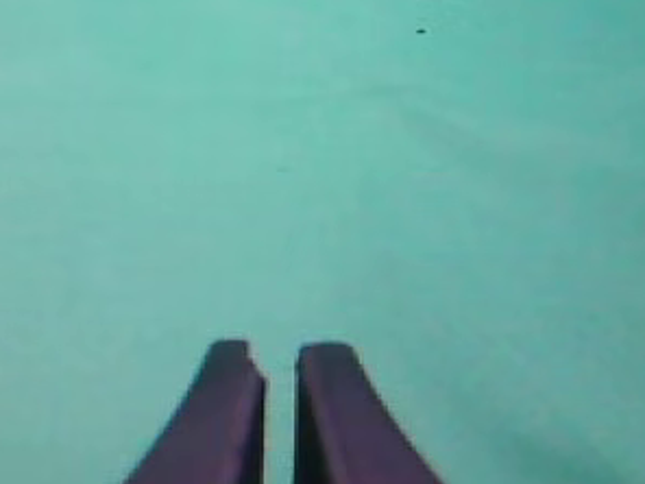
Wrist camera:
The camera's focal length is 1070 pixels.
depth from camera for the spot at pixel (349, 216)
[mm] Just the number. 337
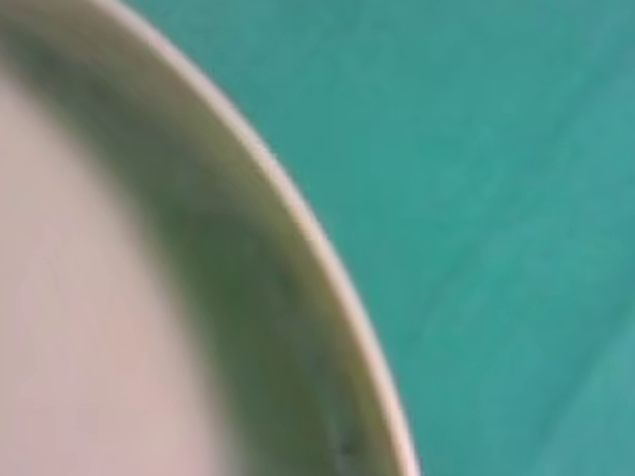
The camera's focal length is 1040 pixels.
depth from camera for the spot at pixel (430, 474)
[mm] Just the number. 205
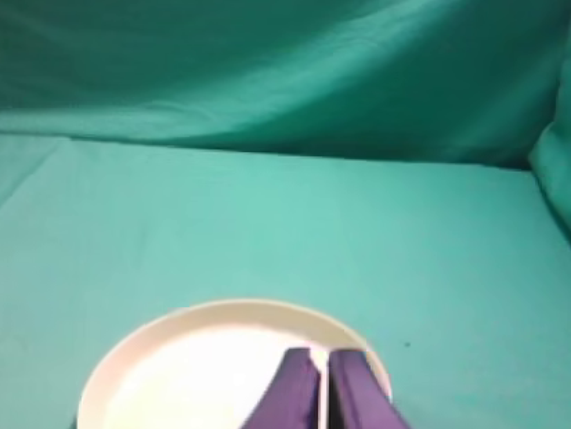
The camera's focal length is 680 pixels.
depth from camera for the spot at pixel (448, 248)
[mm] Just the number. 600
